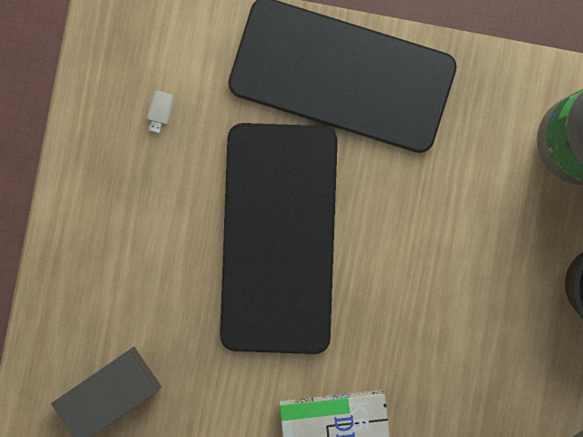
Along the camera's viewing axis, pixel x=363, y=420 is 1035 mm out.
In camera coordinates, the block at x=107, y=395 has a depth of 1020 mm.
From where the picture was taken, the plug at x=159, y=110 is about 1058 mm away.
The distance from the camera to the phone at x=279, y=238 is 1056 mm.
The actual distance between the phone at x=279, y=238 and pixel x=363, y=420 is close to 131 mm.
